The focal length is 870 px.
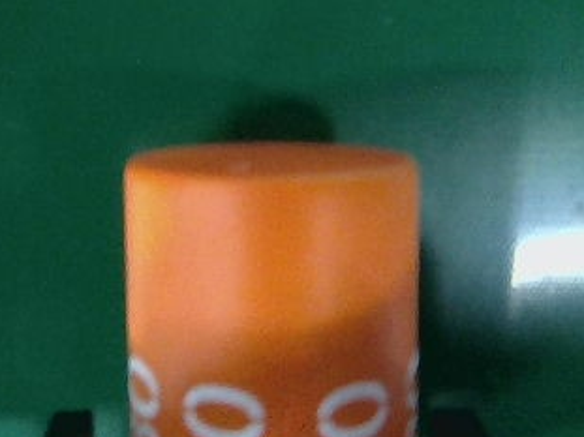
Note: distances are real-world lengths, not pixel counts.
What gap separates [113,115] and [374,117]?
0.047 metres

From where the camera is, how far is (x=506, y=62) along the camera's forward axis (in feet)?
0.520

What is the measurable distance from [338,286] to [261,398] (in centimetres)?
1.9

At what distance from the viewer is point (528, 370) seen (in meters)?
0.173

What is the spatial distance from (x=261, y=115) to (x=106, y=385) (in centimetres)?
5.8

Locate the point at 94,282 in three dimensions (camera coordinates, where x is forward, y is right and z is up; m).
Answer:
(0.158, -0.036, -0.012)

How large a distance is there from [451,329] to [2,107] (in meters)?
0.092

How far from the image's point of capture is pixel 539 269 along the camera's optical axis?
0.168 meters

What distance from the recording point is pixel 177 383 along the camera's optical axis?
5.09 inches

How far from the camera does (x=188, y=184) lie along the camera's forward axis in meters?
0.122

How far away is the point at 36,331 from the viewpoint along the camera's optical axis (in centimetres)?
15.9

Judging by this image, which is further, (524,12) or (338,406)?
(524,12)

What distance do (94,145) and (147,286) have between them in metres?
0.035

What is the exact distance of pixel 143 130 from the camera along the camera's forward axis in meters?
0.153

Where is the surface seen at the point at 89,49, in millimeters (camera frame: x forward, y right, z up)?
(148, -36, 30)

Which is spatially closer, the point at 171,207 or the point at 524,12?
the point at 171,207

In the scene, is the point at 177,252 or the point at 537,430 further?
the point at 537,430

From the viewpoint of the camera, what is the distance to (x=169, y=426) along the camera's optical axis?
13.1 cm

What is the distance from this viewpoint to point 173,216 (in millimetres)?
124

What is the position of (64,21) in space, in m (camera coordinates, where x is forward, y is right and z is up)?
(0.147, -0.040, 0.034)
